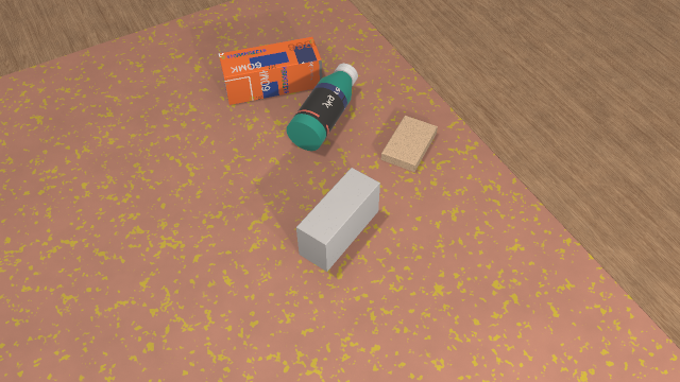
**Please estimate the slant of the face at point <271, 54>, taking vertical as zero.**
approx. 90 deg

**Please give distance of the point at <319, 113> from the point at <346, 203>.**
approx. 145 millimeters

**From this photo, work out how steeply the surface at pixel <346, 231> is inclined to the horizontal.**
approx. 90 deg

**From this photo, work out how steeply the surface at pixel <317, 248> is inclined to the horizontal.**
approx. 90 deg

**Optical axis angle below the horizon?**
approx. 52 deg

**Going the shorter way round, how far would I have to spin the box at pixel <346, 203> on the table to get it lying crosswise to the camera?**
approx. 54 deg

